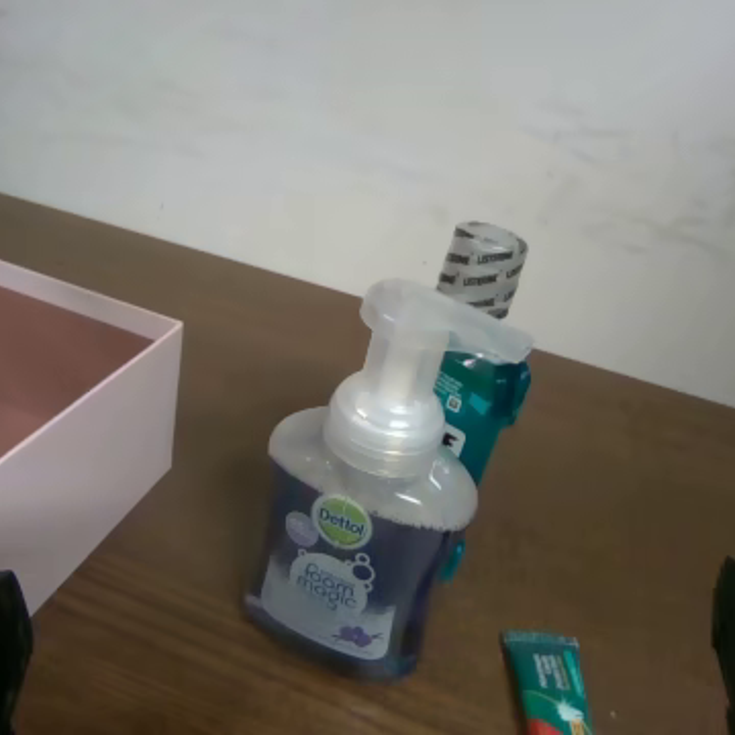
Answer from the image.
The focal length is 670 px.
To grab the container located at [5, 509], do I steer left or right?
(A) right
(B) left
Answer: B
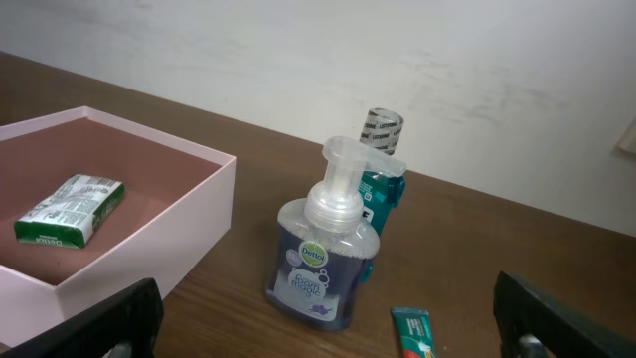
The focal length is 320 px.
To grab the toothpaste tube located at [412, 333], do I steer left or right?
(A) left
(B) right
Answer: B
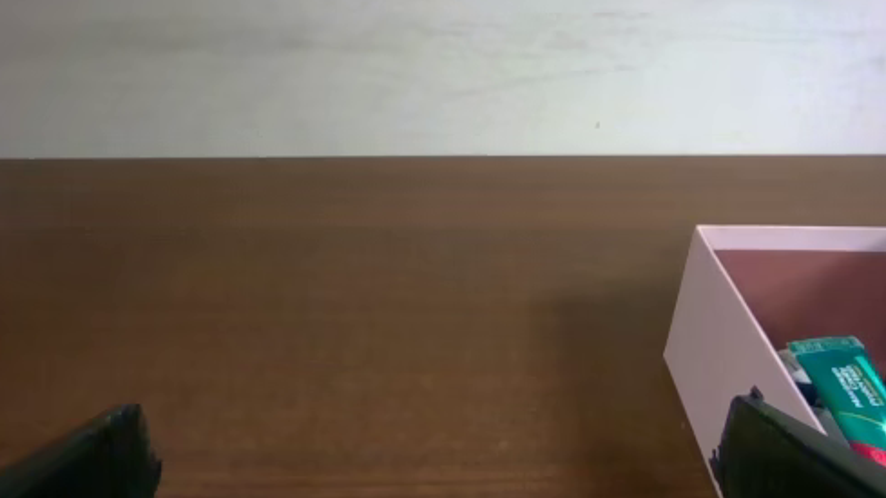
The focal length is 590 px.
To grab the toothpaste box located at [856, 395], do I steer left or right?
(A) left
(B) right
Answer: B
